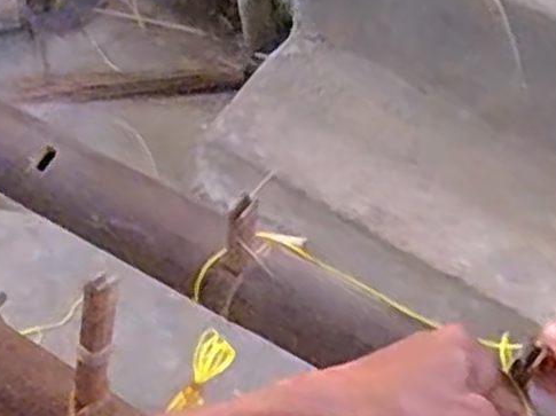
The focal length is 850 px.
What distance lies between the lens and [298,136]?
1.371m

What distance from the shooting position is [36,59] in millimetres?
1746

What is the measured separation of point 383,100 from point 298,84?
0.494 ft

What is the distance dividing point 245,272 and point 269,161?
0.927m

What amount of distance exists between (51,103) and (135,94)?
160 millimetres

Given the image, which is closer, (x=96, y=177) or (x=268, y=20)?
(x=96, y=177)

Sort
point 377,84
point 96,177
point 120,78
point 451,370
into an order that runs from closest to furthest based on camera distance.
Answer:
point 451,370, point 96,177, point 377,84, point 120,78

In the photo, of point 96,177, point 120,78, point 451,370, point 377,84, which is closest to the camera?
point 451,370

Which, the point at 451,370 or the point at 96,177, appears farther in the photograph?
the point at 96,177

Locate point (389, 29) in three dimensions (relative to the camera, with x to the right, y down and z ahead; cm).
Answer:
(17.6, -28.3, 137.1)

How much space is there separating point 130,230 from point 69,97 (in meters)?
1.166

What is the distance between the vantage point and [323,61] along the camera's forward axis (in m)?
1.403

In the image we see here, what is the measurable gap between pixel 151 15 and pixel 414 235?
807 mm

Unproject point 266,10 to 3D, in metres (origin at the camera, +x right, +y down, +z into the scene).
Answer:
(-0.025, -0.401, 1.750)

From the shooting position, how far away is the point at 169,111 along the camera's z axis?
163.1 cm

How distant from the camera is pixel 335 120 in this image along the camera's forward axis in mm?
1354

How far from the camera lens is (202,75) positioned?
1.633 metres

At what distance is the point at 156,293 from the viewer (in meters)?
1.502

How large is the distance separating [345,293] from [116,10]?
56.45 inches

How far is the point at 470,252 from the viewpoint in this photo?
1.334 metres

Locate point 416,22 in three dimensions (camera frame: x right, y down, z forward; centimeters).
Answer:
(21.6, -29.0, 135.5)

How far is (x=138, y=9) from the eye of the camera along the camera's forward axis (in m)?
1.767

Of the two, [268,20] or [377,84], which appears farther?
[268,20]
